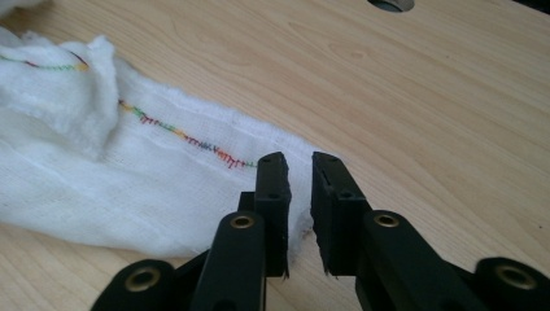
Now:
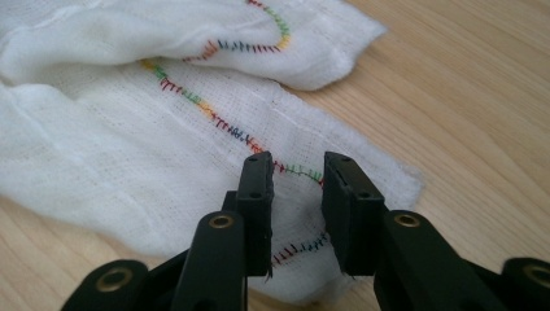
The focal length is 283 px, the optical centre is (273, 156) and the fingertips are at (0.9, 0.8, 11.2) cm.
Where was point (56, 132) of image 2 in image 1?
[71, 176]
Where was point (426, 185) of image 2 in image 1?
[371, 199]
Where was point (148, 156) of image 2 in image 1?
[145, 180]
